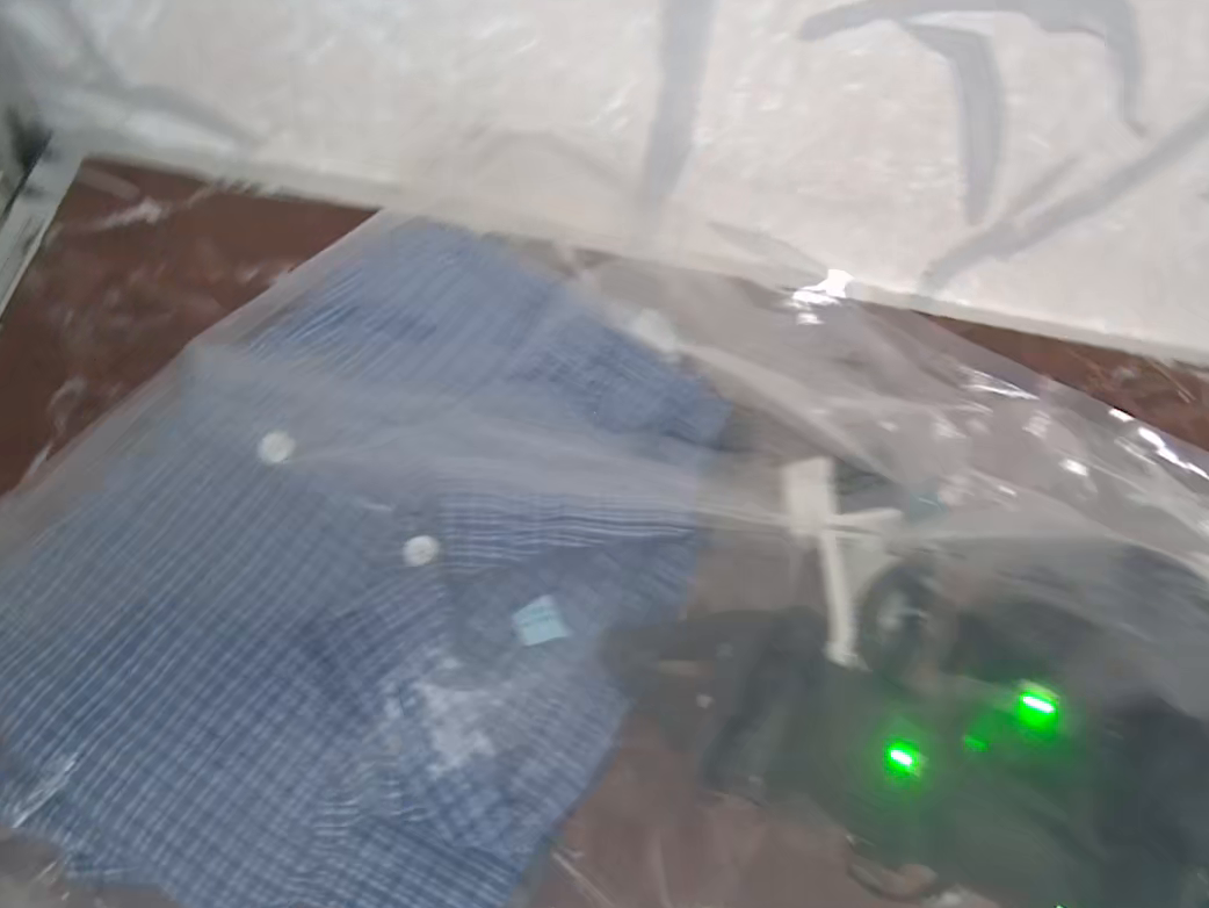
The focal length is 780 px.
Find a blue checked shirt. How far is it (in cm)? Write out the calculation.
Pixel: (286, 676)
Edge pixels: (146, 884), (534, 269)
Size in the image = √((534 - 146)² + (884 - 269)²) = 727 px
Real size ≈ 34.6 cm
Distance = focal length · real size / size in the image = 780 · 34.6 / 727 = 37.1 cm
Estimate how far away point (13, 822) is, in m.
0.30
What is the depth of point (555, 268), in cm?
47.3
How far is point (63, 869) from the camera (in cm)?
29.6
